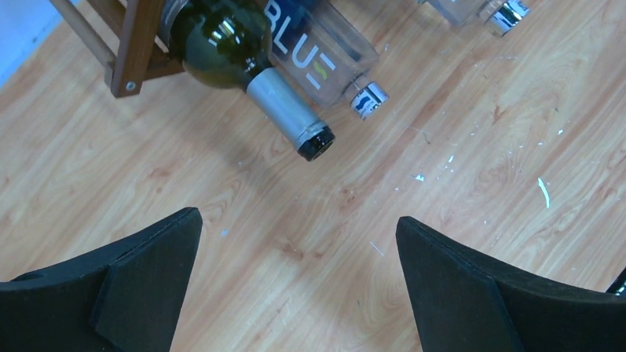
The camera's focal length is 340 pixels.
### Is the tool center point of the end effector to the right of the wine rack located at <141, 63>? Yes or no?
Yes

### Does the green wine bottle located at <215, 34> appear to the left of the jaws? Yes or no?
Yes

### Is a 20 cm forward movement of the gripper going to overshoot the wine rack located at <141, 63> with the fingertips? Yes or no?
Yes

